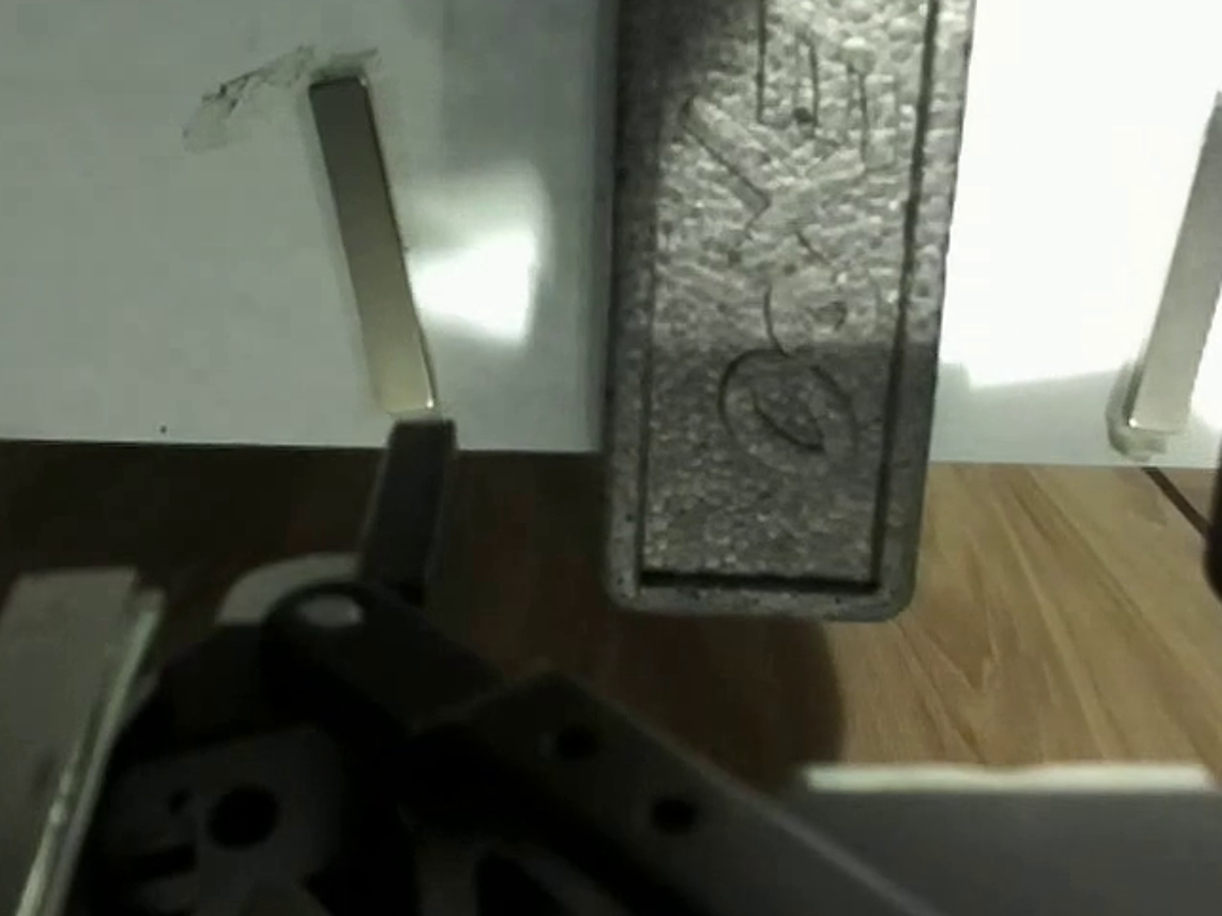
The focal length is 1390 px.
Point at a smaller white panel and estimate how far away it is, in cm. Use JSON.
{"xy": [42, 265], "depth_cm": 24.8}
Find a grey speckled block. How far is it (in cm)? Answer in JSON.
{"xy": [787, 192], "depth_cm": 18.9}
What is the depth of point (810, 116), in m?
0.19
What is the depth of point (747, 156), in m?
0.19
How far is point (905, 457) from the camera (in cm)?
19.6
